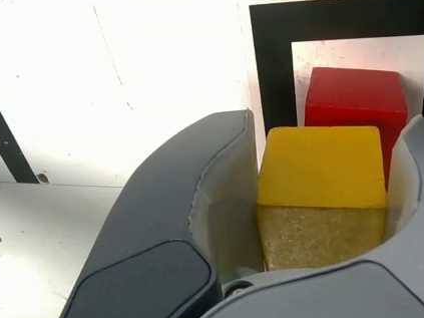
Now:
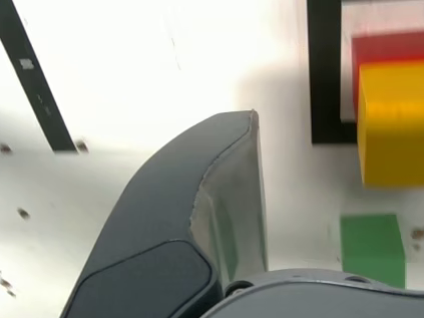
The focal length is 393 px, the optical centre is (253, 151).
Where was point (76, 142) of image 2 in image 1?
[36, 172]
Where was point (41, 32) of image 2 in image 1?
out of view
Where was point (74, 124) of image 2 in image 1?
[33, 156]
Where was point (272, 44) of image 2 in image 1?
[221, 82]
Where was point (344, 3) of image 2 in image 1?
[294, 41]
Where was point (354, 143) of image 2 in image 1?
hidden
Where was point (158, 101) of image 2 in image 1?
[112, 137]
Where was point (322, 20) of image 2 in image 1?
[272, 58]
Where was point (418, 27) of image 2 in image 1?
[378, 67]
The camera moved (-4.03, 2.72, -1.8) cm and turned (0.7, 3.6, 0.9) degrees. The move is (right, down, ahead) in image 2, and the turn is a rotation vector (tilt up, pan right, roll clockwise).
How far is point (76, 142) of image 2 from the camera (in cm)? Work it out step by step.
In image 1: (36, 172)
Lens distortion: small
Without the rotation = (36, 172) rotated by (-0.7, -3.6, -0.9) degrees = (3, 181)
Disparity in x = 3 - 76 = -73 px
Pixels from centre = 3 - 253 = -250 px
Depth = (focal length * move right - pixels from centre * move ahead) / disparity = (393 * (-4.03) - (-250) * (-1.8)) / (-73) = (-1583.79 - 450) / (-73) = -2033.79 / (-73) = 27.9 cm
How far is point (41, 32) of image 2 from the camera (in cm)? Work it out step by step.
In image 1: out of view, so can't triangulate
Depth ≈ 23.6 cm
